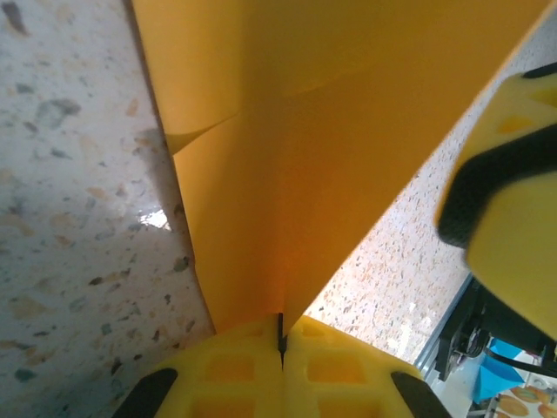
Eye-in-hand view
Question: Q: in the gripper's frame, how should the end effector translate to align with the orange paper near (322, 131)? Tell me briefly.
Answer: Correction is 0.3 inches right and 2.1 inches up.

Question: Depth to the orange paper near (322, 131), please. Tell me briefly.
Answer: Around 2.9 inches.

